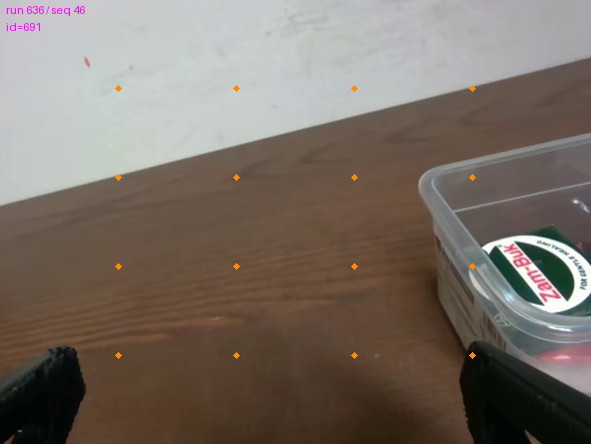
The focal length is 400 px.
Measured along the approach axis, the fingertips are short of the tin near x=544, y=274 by 10.6 cm.
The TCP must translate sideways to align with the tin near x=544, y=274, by 15.0 cm right.
